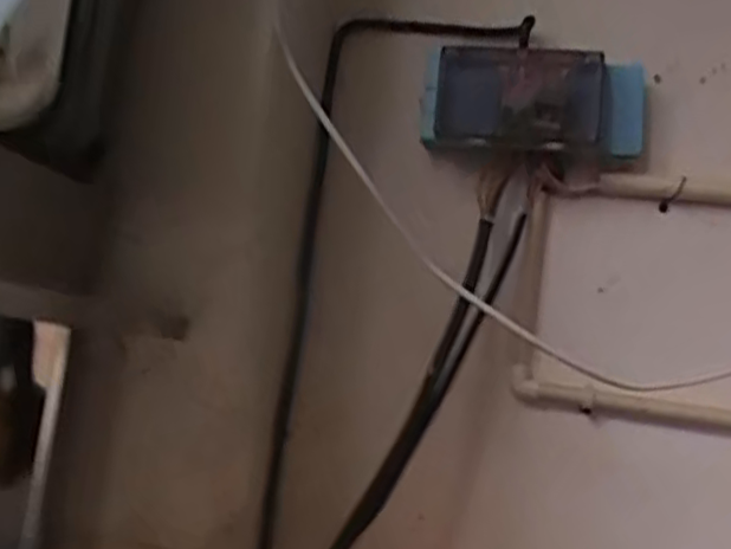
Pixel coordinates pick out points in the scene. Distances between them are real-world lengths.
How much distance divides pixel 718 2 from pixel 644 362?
43.6 centimetres

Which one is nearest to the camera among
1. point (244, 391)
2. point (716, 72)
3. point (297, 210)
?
point (244, 391)

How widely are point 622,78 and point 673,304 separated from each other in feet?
0.863

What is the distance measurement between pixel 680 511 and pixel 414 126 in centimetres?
63.6

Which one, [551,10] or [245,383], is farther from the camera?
[551,10]

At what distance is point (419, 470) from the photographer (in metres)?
0.891

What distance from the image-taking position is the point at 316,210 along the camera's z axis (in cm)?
91.7

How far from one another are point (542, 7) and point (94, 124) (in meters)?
0.581

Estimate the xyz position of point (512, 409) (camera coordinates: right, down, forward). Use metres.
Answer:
(0.167, 0.154, 0.901)

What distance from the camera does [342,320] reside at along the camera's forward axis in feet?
3.194

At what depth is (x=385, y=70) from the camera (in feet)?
3.575

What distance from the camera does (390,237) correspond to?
99.3 cm

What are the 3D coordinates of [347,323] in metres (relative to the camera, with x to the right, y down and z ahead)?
(-0.023, 0.061, 0.979)

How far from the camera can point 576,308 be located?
90.5cm

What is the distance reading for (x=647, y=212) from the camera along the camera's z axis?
92.7 centimetres

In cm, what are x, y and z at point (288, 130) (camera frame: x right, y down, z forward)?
(-9.7, -18.0, 99.0)

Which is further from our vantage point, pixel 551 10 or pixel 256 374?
pixel 551 10

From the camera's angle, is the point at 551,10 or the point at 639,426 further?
the point at 551,10

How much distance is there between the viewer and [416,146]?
1.201 m

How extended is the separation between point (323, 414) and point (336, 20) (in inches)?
18.80

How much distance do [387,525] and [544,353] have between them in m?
0.260

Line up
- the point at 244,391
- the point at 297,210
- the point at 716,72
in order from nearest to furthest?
the point at 244,391 < the point at 716,72 < the point at 297,210

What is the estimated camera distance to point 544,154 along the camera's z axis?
3.002ft
